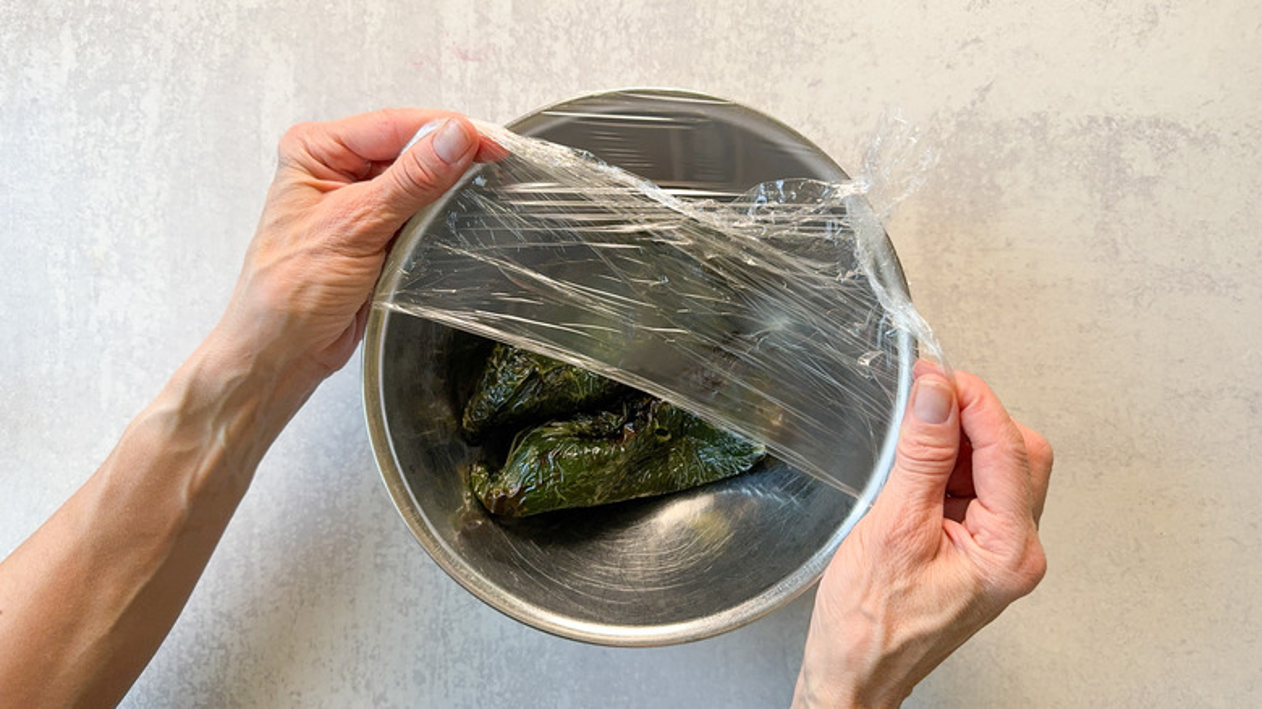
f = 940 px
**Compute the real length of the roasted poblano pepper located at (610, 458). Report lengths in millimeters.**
133 mm

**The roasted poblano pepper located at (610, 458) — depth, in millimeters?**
423 mm

